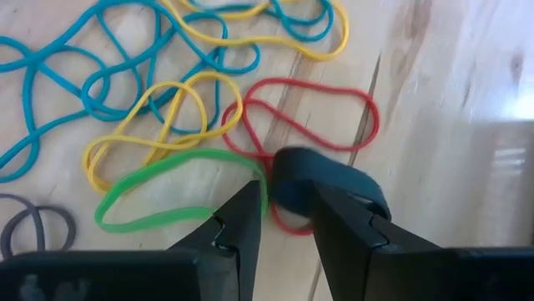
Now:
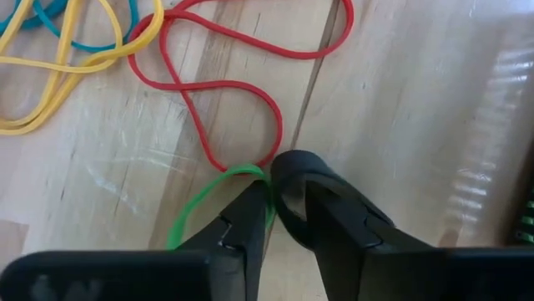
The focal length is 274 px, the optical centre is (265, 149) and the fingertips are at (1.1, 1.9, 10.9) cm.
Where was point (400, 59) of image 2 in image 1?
[417, 154]
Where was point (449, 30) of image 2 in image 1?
[453, 133]
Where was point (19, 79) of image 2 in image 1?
[123, 152]
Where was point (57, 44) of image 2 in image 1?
[161, 127]
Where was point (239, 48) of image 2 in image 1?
[294, 133]
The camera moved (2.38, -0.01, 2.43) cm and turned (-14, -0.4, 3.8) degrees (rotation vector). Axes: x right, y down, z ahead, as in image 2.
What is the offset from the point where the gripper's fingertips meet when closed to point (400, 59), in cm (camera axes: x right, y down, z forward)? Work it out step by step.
Match in image 1: (417, 154)
Lens distortion: small
Corrected for the turn = (417, 154) rotated by (14, 0.4, -3.8) degrees = (422, 75)
Parallax in x = 422 - 400 = 22 px
Pixels from centre = 422 - 265 = 157 px
Depth = (focal length · move right - pixels from centre · move ahead) / parallax = (274 · 2.38 - 157 · 2.43) / 22 = (652.12 - 381.51) / 22 = 270.61 / 22 = 12.3 cm
Right of the camera = (x - centre x) · depth / focal length = (400 - 265) · 12.3 / 274 = 6.1 cm
Down from the camera = (y - centre y) · depth / focal length = (59 - 149) · 12.3 / 274 = -4.0 cm
Offset = (right, down, depth) - fingertips = (6.1, -4.0, 12.3) - (1.1, 1.9, 10.9) = (5.0, -5.9, 1.4) cm
Between the fingers? no
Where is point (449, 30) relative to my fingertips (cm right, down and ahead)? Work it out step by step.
Match in image 1: (453, 133)
Lens distortion: small
Corrected for the turn = (453, 133) rotated by (14, 0.4, -3.8) degrees = (462, 50)
Parallax in y = 50 - 30 = 20 px
Pixels from centre = 50 - 149 = -99 px
Depth = (focal length · move down - pixels from centre · move ahead) / parallax = (274 · (-0.01) - (-99) · 2.43) / 20 = (-2.74 - (-240.57)) / 20 = 237.83 / 20 = 11.9 cm
Right of the camera = (x - centre x) · depth / focal length = (449 - 265) · 11.9 / 274 = 8.0 cm
Down from the camera = (y - centre y) · depth / focal length = (30 - 149) · 11.9 / 274 = -5.2 cm
Offset = (right, down, depth) - fingertips = (8.0, -5.2, 11.9) - (1.1, 1.9, 10.9) = (6.9, -7.1, 1.0) cm
Between the fingers? no
